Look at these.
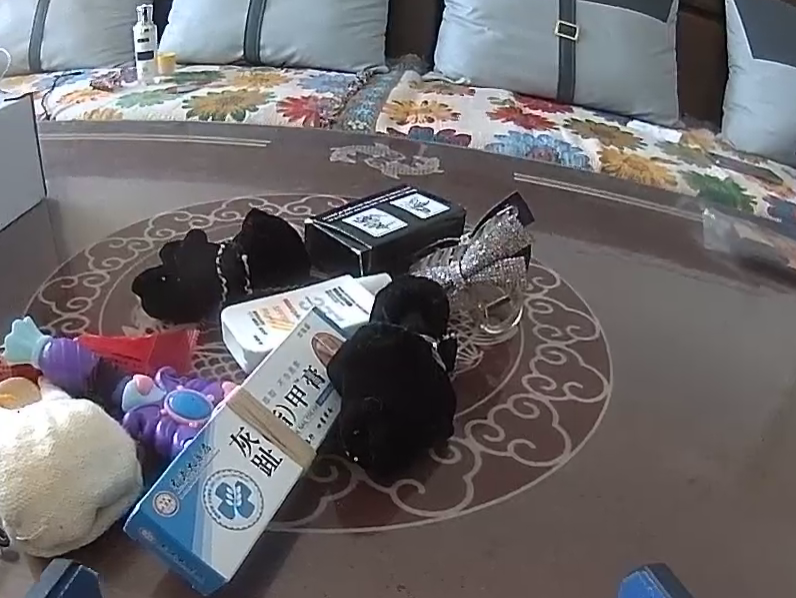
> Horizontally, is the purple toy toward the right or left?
left
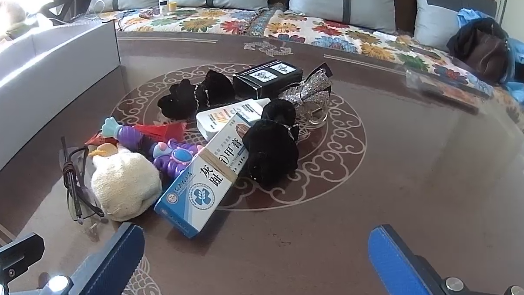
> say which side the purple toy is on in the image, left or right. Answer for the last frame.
left
